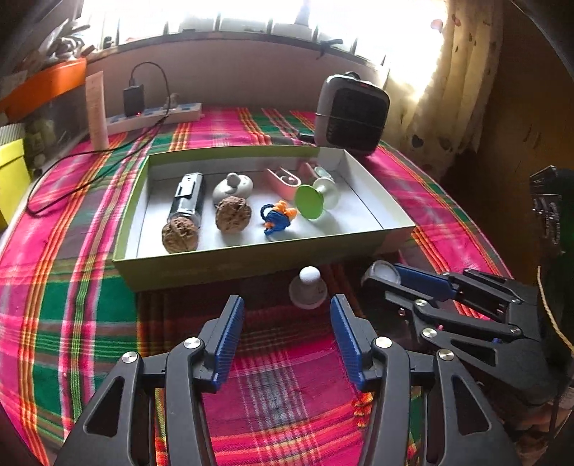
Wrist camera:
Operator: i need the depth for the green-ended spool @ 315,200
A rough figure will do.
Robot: Roughly 192 millimeters.
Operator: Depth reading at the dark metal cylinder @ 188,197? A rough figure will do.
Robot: It's roughly 170 millimeters from the lens.
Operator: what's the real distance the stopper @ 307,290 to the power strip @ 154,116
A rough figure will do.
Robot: I get 435 millimeters.
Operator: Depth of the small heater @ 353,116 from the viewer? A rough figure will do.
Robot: 291 millimeters or so.
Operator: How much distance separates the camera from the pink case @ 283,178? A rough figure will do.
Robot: It's 229 millimeters away.
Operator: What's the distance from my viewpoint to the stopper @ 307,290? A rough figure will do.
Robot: I'd say 139 millimeters.
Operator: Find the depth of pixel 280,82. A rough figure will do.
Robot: Pixel 280,82 sits about 494 millimeters away.
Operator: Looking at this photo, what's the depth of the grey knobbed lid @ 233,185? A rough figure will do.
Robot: The depth is 191 millimeters.
